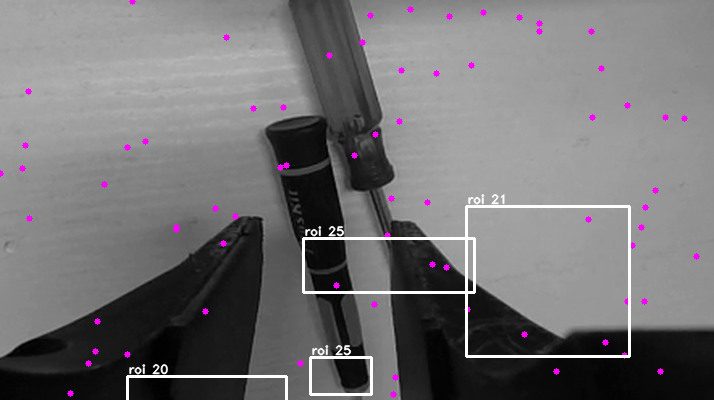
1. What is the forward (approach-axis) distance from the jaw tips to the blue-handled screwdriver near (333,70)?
~6.0cm
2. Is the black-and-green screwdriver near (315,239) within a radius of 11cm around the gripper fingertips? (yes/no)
Yes
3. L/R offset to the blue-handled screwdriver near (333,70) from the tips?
0.1cm to the right
